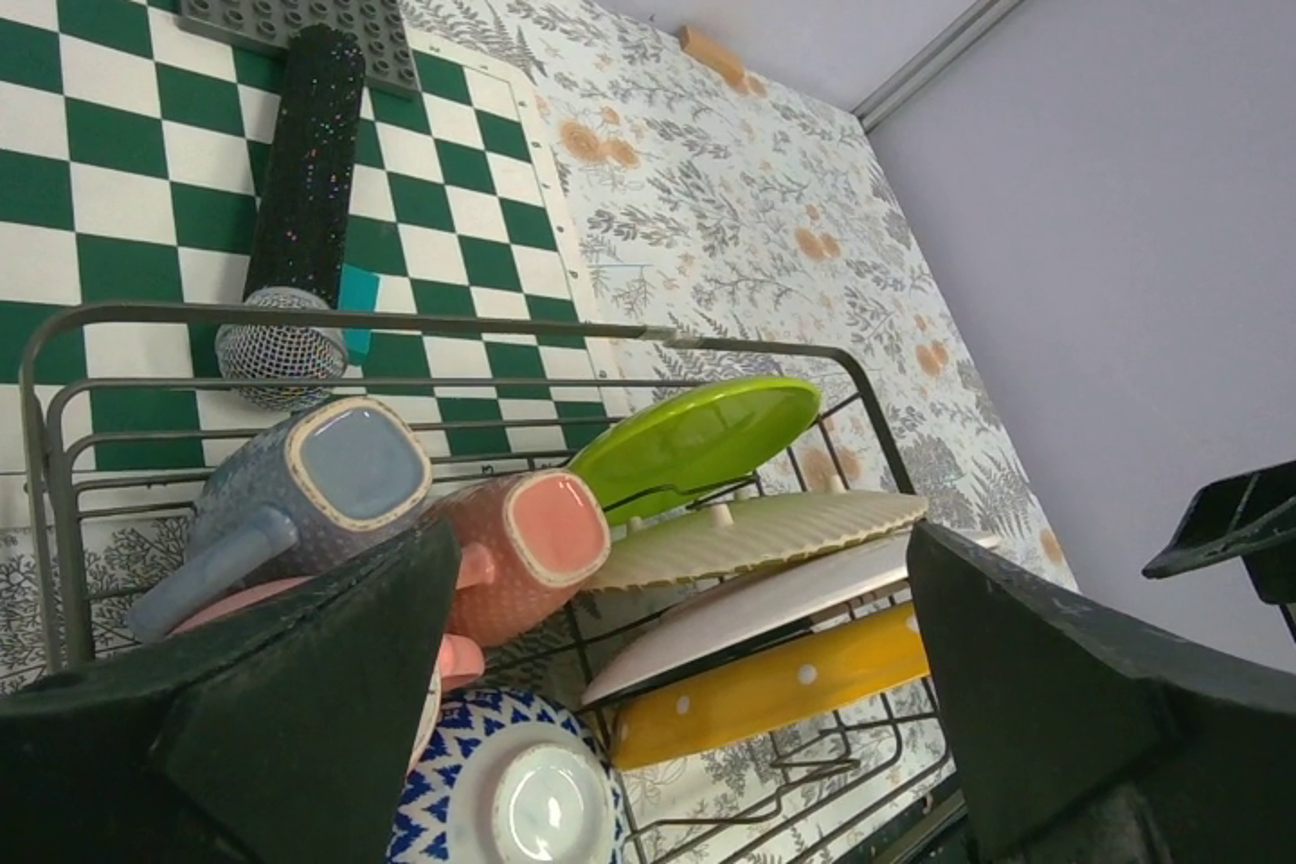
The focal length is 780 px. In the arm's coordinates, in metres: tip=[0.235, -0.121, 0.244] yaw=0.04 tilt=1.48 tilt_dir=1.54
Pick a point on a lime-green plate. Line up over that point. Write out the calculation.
Lime-green plate: pixel (697, 441)
Where the gripper would land: (307, 742)
Gap right in the picture ≈ 0.111 m
Gap up in the picture ≈ 0.133 m
Picture right, in the arm's axes = (cos(yaw), sin(yaw)) = (cos(0.04), sin(0.04)) = (0.999, 0.040)
Picture up, in the arm's axes = (-sin(yaw), cos(yaw)) = (-0.040, 0.999)
Move = gap right × picture right + gap up × picture up = 0.111 × (0.999, 0.040) + 0.133 × (-0.040, 0.999) = (0.106, 0.137) m
Target = tip + move = (0.235, -0.121) + (0.106, 0.137) = (0.341, 0.016) m
Distance to move = √(0.106² + 0.137²) = 0.173 m
Lined up to begin with (within 0.02 m)? 0.173 ≥ 0.02, so no
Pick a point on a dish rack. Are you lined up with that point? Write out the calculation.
Dish rack: pixel (814, 760)
Where the gripper would land: (307, 742)
Gap right in the picture ≈ 0.292 m
Gap up in the picture ≈ 0.028 m, after correcting for the viewing angle (in raw pixels, the point is below the landing spot)
Picture right, in the arm's axes = (cos(yaw), sin(yaw)) = (cos(0.04), sin(0.04)) = (0.999, 0.040)
Picture up, in the arm's axes = (-sin(yaw), cos(yaw)) = (-0.040, 0.999)
Move = gap right × picture right + gap up × picture up = 0.292 × (0.999, 0.040) + 0.028 × (-0.040, 0.999) = (0.291, 0.040) m
Target = tip + move = (0.235, -0.121) + (0.291, 0.040) = (0.526, -0.081) m
Distance to move = √(0.291² + 0.040²) = 0.294 m
Lined up (within 0.02 m)? 0.294 ≥ 0.02, so no
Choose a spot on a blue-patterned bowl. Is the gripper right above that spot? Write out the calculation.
Blue-patterned bowl: pixel (512, 791)
Where the gripper would land: (307, 742)
Gap right in the picture ≈ 0.052 m
Gap up in the picture ≈ -0.022 m
Picture right, in the arm's axes = (cos(yaw), sin(yaw)) = (cos(0.04), sin(0.04)) = (0.999, 0.040)
Picture up, in the arm's axes = (-sin(yaw), cos(yaw)) = (-0.040, 0.999)
Move = gap right × picture right + gap up × picture up = 0.052 × (0.999, 0.040) + (-0.022) × (-0.040, 0.999) = (0.053, -0.020) m
Target = tip + move = (0.235, -0.121) + (0.053, -0.020) = (0.288, -0.141) m
Distance to move = √(0.053² + (-0.020)²) = 0.057 m
Lined up (within 0.02 m)? 0.057 ≥ 0.02, so no
